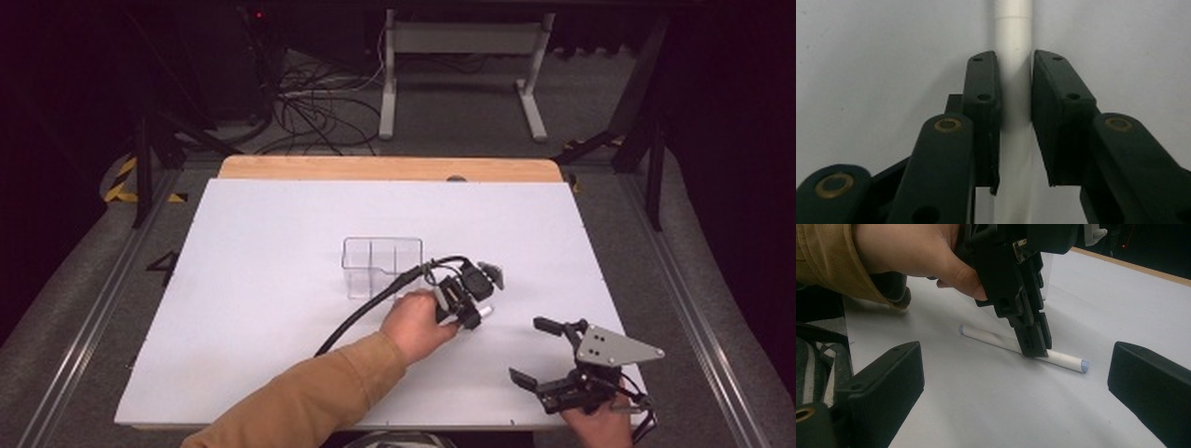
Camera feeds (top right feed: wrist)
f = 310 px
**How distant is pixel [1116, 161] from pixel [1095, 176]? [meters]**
About 0.013 m

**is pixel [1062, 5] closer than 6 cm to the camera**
No

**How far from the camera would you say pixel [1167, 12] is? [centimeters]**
About 11.5 cm

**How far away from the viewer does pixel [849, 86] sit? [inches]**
About 4.4 in

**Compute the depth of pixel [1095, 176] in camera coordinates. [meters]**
About 0.070 m

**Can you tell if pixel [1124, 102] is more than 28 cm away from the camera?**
No

